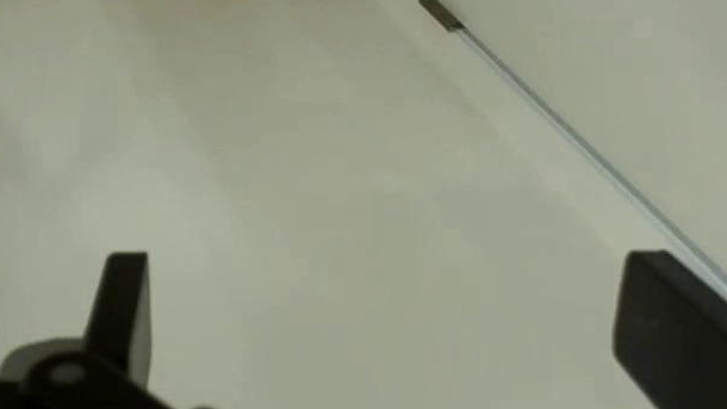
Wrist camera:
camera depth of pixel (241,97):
105cm
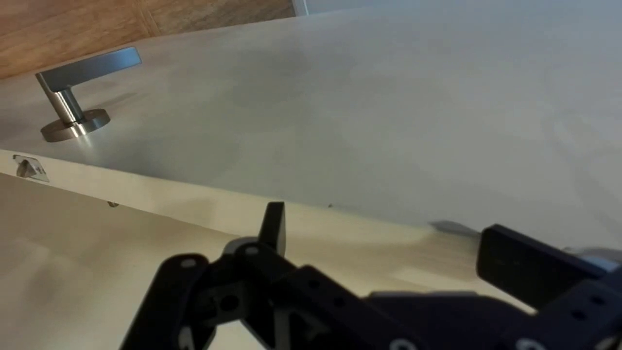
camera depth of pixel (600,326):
8cm
